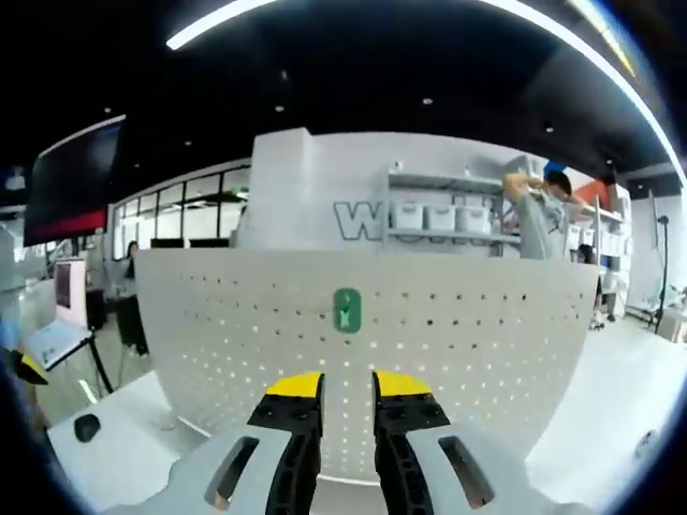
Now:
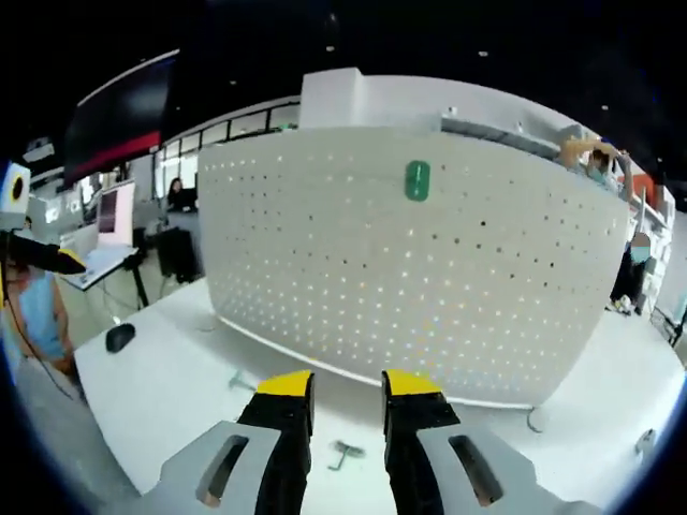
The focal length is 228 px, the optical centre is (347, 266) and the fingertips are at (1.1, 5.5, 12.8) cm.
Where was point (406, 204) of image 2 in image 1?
[338, 335]
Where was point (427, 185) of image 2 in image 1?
[359, 316]
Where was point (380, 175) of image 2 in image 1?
[311, 306]
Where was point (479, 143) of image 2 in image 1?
[412, 258]
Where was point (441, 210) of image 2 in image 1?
[377, 340]
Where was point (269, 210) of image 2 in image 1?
[210, 332]
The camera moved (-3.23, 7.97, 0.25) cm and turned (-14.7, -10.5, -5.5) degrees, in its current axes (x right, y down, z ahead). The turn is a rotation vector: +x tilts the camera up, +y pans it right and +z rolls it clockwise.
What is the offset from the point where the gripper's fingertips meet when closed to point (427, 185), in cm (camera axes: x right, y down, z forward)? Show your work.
Same point in image 1: (359, 316)
Lens distortion: too large to triangulate
Depth by eye ~ 21.9 cm
Right of the camera ~ 8.4 cm
Down from the camera ~ -8.6 cm
Offset = (right, down, depth) - fingertips = (8.4, -8.6, 21.9) - (1.1, 5.5, 12.8) = (7.3, -14.1, 9.1) cm
Would the fingertips close on that exact spot? no
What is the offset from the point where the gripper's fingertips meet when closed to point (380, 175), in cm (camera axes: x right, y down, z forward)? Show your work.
Same point in image 1: (311, 306)
Lens distortion: too large to triangulate
Depth by eye ~ 23.4 cm
Right of the camera ~ 3.6 cm
Down from the camera ~ -10.0 cm
Offset = (right, down, depth) - fingertips = (3.6, -10.0, 23.4) - (1.1, 5.5, 12.8) = (2.5, -15.5, 10.6) cm
Would the fingertips close on that exact spot? no
